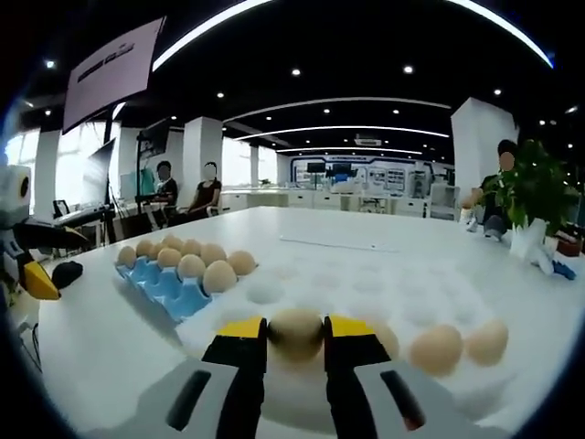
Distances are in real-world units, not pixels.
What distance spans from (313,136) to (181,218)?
5.168m

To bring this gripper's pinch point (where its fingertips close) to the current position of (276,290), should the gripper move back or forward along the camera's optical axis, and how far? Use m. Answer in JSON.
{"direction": "forward", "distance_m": 0.072}

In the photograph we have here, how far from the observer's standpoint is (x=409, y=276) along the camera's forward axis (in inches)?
8.52

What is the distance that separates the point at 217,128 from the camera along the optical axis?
4.140 m

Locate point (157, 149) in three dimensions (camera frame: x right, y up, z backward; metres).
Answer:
(-1.265, 0.709, -1.327)

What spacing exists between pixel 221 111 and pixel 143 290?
493.8 cm

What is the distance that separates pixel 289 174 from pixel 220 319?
666.6 cm

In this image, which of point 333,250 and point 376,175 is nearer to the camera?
point 333,250

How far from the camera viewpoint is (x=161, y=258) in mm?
223

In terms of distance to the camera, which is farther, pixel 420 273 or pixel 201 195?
pixel 201 195

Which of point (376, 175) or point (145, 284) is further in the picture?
point (376, 175)

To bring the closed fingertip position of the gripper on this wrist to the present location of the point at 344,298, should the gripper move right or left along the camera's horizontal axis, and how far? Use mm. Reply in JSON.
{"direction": "right", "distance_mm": 38}

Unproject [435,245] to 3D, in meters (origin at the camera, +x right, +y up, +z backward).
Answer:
(0.392, -0.052, -0.436)

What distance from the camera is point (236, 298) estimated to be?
17.8 centimetres

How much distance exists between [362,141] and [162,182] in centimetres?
580.5

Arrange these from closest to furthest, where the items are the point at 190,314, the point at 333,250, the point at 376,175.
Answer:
the point at 190,314 < the point at 333,250 < the point at 376,175

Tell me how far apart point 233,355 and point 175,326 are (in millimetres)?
156

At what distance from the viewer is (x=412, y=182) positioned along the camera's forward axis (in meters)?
2.846

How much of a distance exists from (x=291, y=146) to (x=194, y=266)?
21.703ft

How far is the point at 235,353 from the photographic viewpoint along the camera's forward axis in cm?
6.3

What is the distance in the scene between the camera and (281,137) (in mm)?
5929

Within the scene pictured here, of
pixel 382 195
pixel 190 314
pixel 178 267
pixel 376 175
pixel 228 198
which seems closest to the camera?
pixel 190 314

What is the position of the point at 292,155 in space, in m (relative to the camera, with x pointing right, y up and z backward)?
(-0.131, 2.493, -6.457)

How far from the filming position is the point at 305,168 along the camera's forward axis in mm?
6339

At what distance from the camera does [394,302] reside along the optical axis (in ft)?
0.550

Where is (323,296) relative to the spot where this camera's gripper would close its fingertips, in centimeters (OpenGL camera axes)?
(1.7, -1.7, -6.1)

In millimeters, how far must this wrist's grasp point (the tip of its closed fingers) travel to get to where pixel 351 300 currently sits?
70
